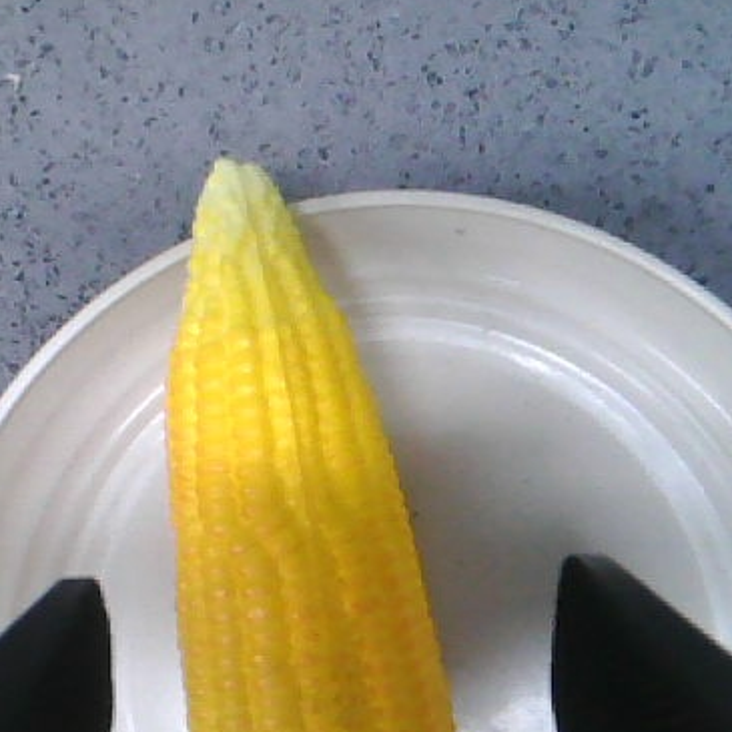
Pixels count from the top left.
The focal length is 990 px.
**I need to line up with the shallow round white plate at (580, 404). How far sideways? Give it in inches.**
Just about 2.2 in to the right.

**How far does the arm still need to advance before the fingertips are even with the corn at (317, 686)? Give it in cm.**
Approximately 3.4 cm.

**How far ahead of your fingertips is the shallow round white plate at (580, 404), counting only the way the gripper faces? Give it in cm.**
9.9 cm from the fingertips.

